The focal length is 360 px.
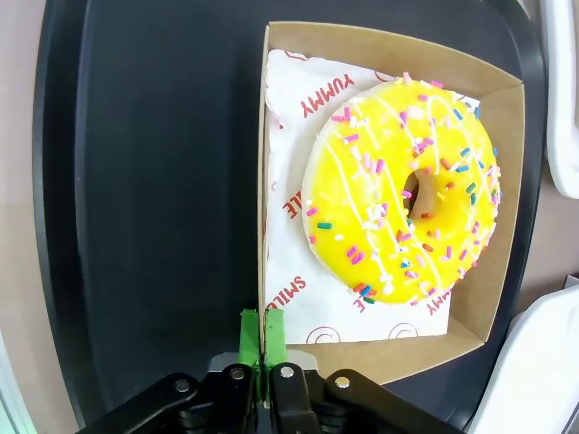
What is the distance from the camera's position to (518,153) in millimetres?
157

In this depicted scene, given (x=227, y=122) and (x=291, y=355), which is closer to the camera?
(x=291, y=355)

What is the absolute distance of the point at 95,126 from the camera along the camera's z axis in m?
0.132

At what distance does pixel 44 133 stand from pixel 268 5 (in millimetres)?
109

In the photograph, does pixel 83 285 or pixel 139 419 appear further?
pixel 83 285

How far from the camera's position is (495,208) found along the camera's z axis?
153mm

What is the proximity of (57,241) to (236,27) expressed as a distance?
117 mm

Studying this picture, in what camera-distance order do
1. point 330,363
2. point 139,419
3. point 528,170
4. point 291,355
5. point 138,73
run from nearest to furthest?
point 139,419, point 291,355, point 138,73, point 330,363, point 528,170

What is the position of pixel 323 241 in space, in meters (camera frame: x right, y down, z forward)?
(0.013, 0.009, 0.138)

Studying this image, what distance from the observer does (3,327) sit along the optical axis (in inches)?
5.19

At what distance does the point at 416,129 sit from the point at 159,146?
0.104 metres

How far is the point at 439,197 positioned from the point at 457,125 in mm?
34

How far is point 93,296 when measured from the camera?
5.62 inches

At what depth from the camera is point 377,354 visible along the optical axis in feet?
0.555

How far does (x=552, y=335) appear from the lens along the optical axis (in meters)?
0.260

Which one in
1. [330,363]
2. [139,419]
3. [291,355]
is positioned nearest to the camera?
[139,419]

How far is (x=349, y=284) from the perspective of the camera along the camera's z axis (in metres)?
0.147

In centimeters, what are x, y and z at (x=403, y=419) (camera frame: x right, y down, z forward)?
(2.8, 5.0, 7.7)

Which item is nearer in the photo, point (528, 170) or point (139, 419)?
point (139, 419)

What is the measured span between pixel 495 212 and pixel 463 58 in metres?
0.073

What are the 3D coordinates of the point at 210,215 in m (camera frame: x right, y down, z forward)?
(-0.034, -0.001, 0.154)

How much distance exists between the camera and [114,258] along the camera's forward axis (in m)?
0.144

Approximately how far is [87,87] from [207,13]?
0.196 feet
